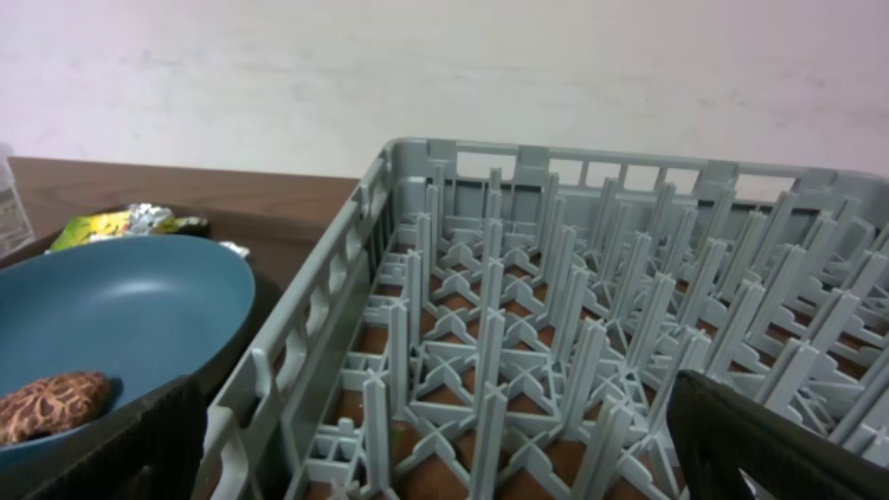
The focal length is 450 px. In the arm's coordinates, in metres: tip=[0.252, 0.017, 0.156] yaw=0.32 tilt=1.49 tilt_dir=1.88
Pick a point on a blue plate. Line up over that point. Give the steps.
Blue plate: pixel (125, 307)
Where the gripper would land: below the image
Error right in the image ≈ -0.248 m
Error up in the image ≈ 0.221 m
Image right, in the arm's axes = (cos(yaw), sin(yaw)) = (cos(0.32), sin(0.32)) = (0.949, 0.315)
Image up, in the arm's axes = (-sin(yaw), cos(yaw)) = (-0.315, 0.949)
Move = error right * image right + error up * image up = -0.248 * (0.949, 0.315) + 0.221 * (-0.315, 0.949) = (-0.305, 0.132) m
Goal = tip + move = (0.252, 0.017) + (-0.305, 0.132) = (-0.053, 0.149) m
Length of the move = sqrt((-0.305)^2 + 0.132^2) = 0.332 m
Already lined up (within 0.02 m)? 0.332 >= 0.02, so no
